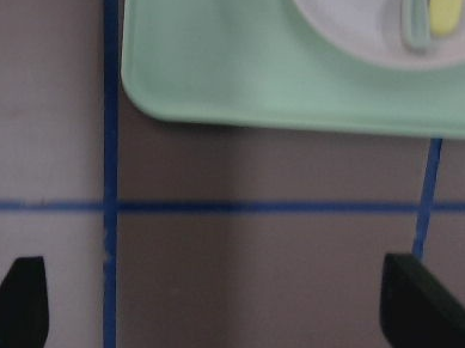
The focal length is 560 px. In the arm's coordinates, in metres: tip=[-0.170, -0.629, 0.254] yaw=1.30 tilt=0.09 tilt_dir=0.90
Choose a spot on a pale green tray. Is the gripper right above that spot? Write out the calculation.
Pale green tray: at (219, 48)
Where the gripper would land: (170, 115)
Offset right in the image ≈ 0.035 m
Offset up in the image ≈ 0.044 m
Image right, in the arm's axes = (cos(yaw), sin(yaw)) = (cos(1.30), sin(1.30)) = (0.267, 0.964)
Image up, in the arm's axes = (-sin(yaw), cos(yaw)) = (-0.964, 0.267)
Move = offset right * image right + offset up * image up = 0.035 * (0.267, 0.964) + 0.044 * (-0.964, 0.267) = (-0.033, 0.045) m
New position = tip + move = (-0.170, -0.629) + (-0.033, 0.045) = (-0.203, -0.584) m
Length of the move = sqrt((-0.033)^2 + 0.045^2) = 0.056 m
Lined up (within 0.02 m)? 0.056 >= 0.02, so no
